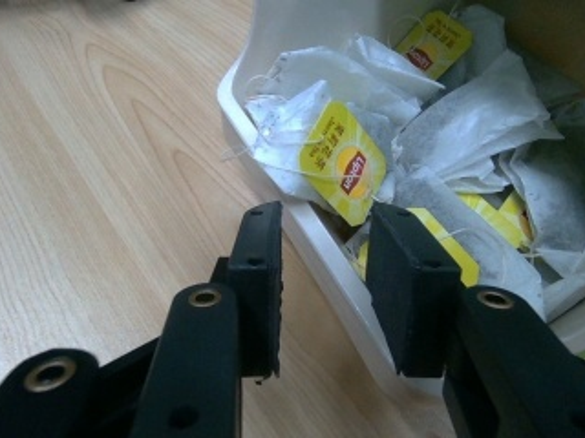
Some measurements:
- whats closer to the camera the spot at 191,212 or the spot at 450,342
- the spot at 450,342
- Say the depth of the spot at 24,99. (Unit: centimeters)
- 22.5 cm
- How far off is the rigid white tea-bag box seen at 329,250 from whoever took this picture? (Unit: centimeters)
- 12.7 cm
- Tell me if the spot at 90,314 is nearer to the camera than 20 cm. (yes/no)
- yes
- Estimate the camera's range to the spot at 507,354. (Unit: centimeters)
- 5.7 cm
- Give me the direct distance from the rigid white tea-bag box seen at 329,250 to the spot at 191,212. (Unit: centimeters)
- 8.9 cm
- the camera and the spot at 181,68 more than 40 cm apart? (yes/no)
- no
